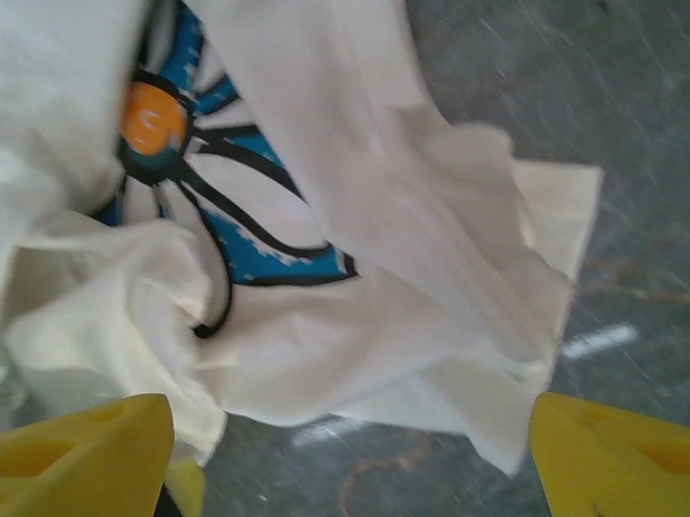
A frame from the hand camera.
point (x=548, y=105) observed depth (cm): 17.5
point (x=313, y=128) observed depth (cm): 19.4
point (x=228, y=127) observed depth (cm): 20.9
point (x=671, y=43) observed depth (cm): 15.9
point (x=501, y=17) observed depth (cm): 17.3
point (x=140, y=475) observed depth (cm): 8.1
